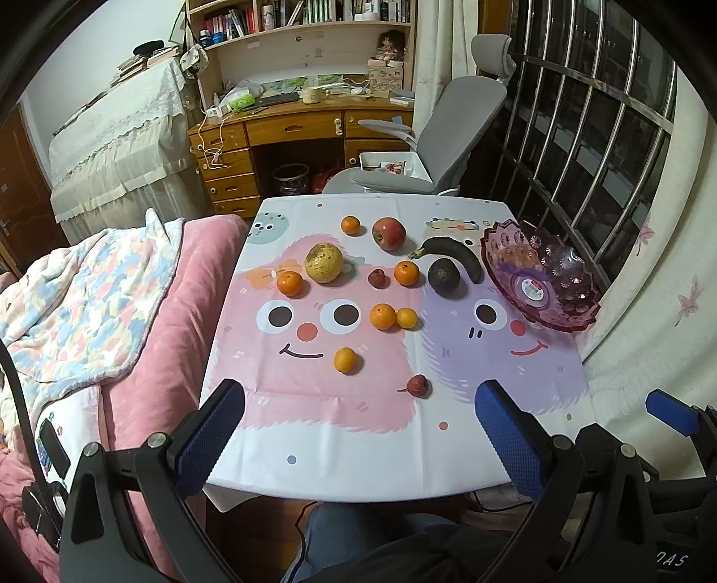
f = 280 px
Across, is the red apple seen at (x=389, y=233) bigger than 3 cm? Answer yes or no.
yes
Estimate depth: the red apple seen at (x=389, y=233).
about 50.0 cm
